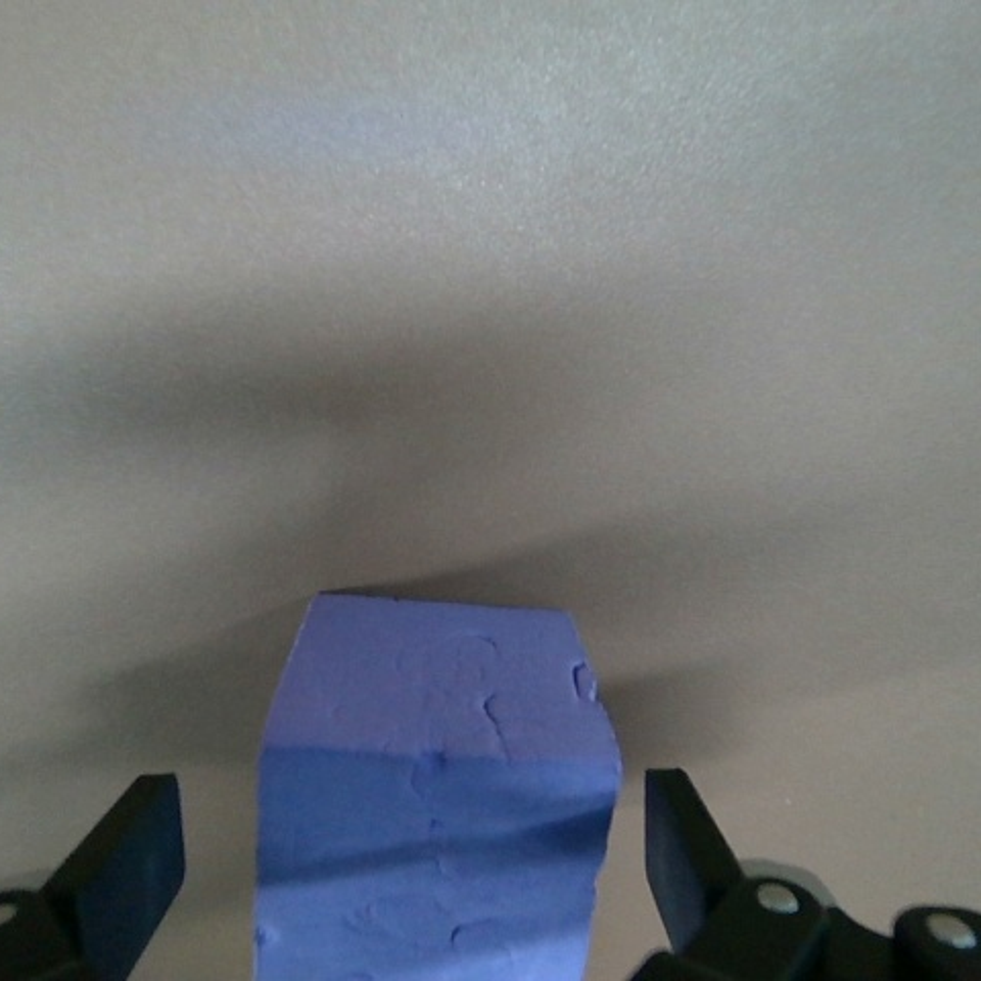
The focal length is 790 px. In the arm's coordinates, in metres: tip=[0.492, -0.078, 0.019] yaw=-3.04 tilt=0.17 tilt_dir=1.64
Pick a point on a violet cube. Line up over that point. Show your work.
Violet cube: at (440, 810)
Spot straight below the gripper: (414, 781)
Offset right in the picture ≈ 0.007 m
Offset up in the picture ≈ 0.016 m (measured parallel to the ground, though from here the point appears below the landing spot)
Picture right, in the arm's axes = (cos(yaw), sin(yaw)) = (cos(-3.04), sin(-3.04)) = (-0.995, -0.101)
Picture up, in the arm's axes = (-sin(yaw), cos(yaw)) = (0.101, -0.995)
Move = offset right × picture right + offset up × picture up = 0.007 × (-0.995, -0.101) + 0.016 × (0.101, -0.995) = (-0.005, -0.017) m
Target = tip + move = (0.492, -0.078) + (-0.005, -0.017) = (0.487, -0.095) m
Length of the move = √((-0.005)² + (-0.017)²) = 0.018 m
Lined up to begin with (within 0.02 m)? 0.018 < 0.02, so yes
